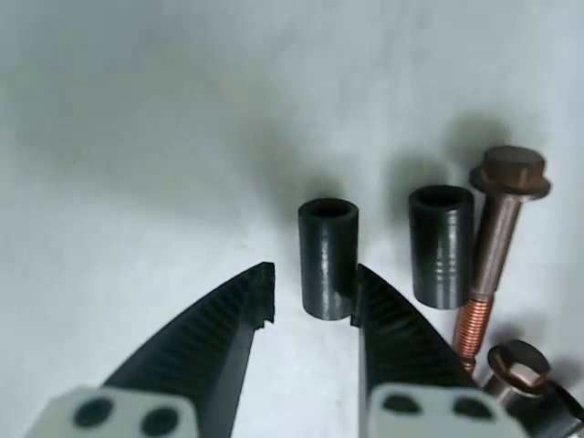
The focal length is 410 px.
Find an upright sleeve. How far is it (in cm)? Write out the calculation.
Pixel: (328, 247)
Edge pixels: (328, 198), (334, 320)
Size in pixels = sqrt((334 - 328)**2 + (320 - 198)**2) = 122 px
Real size ~ 3.8 cm
Depth = focal length * real size / size in pixels = 410 * 3.8 / 122 = 12.8 cm
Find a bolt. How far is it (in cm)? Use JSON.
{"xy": [493, 241], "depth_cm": 12.1}
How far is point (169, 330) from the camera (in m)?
0.10
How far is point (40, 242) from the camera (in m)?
0.13
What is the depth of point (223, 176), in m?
0.12
